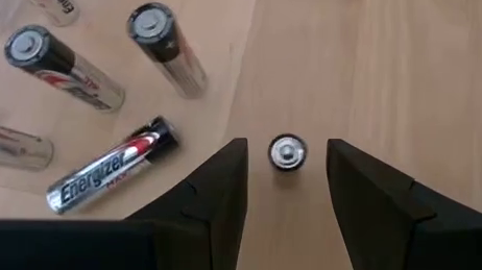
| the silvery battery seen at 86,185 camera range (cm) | 12.3 |
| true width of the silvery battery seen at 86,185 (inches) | 0.5 |
